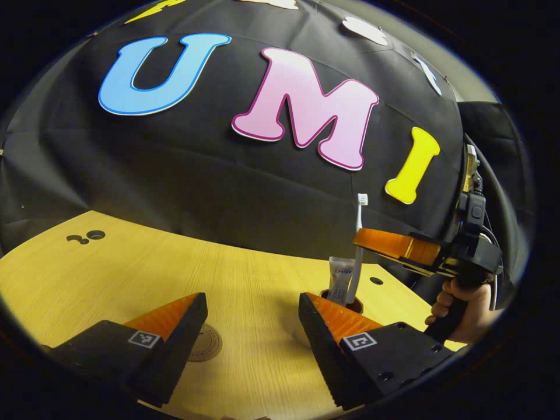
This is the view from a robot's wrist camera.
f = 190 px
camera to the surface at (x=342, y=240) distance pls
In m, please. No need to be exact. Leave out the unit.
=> 0.59
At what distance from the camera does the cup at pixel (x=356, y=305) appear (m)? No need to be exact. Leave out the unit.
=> 0.24
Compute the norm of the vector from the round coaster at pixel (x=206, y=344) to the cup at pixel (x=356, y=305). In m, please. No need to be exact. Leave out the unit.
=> 0.23
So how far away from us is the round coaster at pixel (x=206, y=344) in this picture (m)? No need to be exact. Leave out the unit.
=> 0.18
